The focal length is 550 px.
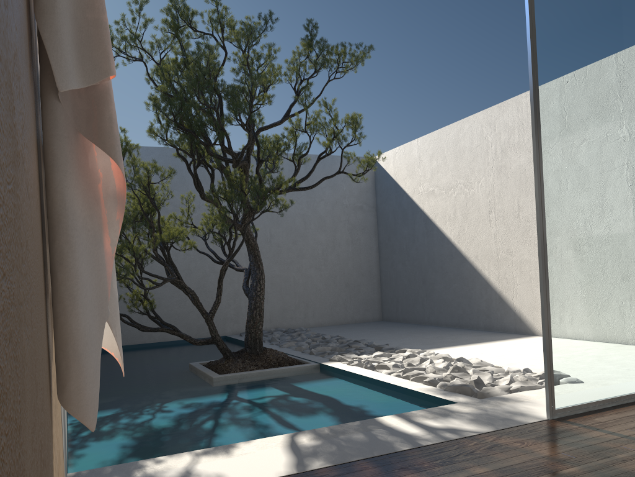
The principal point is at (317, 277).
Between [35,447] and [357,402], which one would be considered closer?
[35,447]

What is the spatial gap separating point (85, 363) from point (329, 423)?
224 cm

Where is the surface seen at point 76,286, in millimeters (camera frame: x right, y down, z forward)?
(-481, 15, 1095)

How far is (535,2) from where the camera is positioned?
2865mm

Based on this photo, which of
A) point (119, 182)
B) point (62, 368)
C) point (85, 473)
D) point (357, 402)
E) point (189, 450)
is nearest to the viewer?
point (62, 368)

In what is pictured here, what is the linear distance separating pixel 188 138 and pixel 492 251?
4.11 m

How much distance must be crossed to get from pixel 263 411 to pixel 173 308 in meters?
4.61

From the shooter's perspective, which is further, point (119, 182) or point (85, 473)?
point (85, 473)

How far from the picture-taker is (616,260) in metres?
3.09

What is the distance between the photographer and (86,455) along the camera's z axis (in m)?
2.81

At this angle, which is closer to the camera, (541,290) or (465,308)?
(541,290)

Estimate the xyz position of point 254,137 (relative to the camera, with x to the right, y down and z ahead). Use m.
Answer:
(-0.55, -1.22, 4.75)

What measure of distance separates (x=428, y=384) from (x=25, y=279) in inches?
139

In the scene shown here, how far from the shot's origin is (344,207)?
8993mm

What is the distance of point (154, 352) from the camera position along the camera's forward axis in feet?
22.9

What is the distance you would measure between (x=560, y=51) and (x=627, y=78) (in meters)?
0.53

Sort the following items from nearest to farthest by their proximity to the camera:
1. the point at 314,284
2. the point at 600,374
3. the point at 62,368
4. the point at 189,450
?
the point at 62,368, the point at 189,450, the point at 600,374, the point at 314,284

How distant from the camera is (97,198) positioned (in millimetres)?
1246

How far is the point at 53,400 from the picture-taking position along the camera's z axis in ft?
3.86

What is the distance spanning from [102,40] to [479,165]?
639cm

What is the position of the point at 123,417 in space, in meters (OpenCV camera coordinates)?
(-1.28, 0.91, 3.60)

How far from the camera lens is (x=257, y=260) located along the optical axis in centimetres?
531

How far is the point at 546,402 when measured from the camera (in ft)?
9.35
